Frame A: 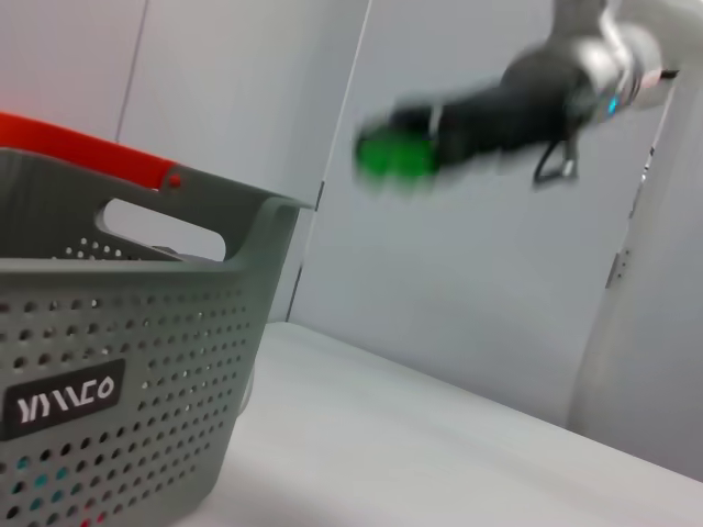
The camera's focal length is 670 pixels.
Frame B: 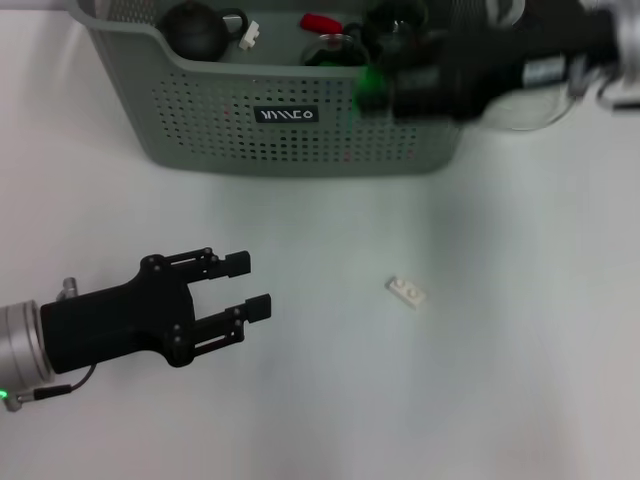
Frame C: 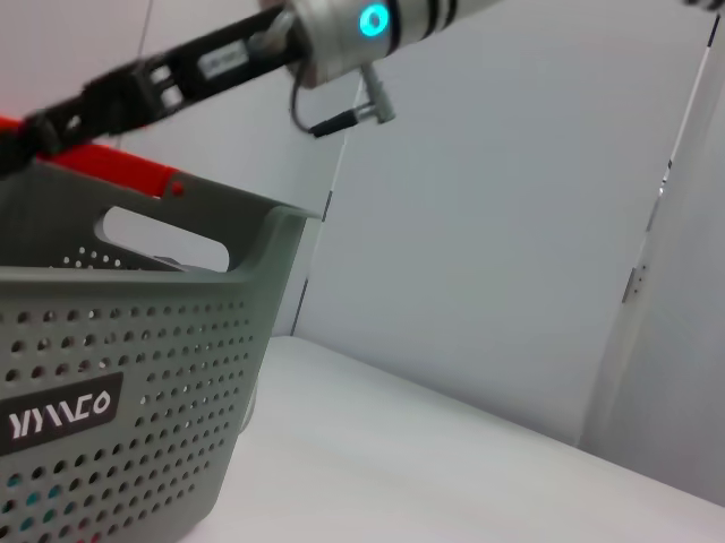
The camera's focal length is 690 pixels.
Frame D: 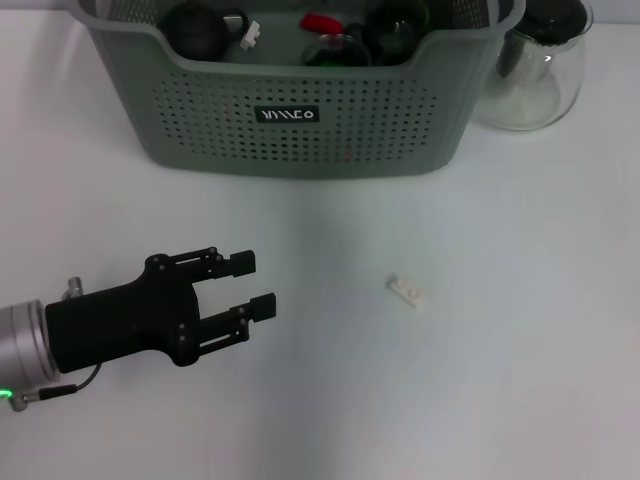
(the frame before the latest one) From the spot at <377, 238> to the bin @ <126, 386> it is 649 mm.
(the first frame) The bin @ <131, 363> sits 290 mm from the camera.
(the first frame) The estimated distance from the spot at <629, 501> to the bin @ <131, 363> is 522 mm.
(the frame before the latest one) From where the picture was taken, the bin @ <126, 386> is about 287 mm away.
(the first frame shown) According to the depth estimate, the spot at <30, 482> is 257 mm from the camera.
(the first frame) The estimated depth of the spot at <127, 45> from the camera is 565 mm.
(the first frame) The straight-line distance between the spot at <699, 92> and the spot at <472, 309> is 365 mm.
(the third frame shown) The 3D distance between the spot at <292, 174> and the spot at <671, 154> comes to 436 mm.
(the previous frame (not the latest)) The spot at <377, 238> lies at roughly 916 mm from the camera.
